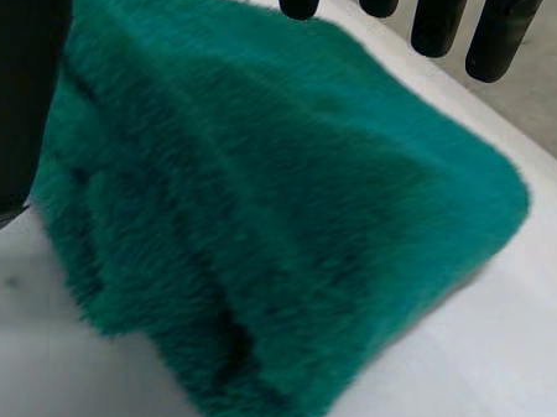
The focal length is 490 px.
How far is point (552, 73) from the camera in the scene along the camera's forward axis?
64.2 cm

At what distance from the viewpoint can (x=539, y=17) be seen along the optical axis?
0.65 metres

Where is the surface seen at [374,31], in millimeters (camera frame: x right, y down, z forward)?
(146, -270, 732)

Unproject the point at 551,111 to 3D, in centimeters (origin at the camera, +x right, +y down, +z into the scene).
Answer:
(36.8, -13.0, 64.6)

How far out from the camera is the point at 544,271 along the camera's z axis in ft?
0.97

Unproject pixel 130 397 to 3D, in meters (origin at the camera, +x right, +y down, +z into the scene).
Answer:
(-0.037, 0.047, 0.123)

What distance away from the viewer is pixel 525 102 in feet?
2.19

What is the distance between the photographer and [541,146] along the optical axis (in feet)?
2.16

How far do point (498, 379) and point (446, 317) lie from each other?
3.0cm

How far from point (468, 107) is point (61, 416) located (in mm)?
608

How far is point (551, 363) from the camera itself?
0.22 meters

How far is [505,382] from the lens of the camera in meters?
0.19

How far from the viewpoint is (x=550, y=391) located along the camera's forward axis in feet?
0.67

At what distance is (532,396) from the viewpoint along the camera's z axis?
194 mm
